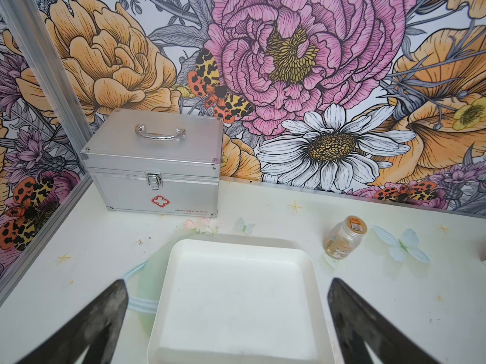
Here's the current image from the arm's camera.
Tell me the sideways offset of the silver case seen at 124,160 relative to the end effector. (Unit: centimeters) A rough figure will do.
19 centimeters to the left

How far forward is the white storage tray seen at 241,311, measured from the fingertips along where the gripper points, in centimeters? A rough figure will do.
Approximately 16 centimeters

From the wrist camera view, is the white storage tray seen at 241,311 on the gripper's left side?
No

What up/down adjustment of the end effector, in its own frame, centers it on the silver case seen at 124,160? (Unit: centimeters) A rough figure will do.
6 centimeters down

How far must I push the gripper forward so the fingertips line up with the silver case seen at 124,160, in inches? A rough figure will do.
Approximately 11 inches

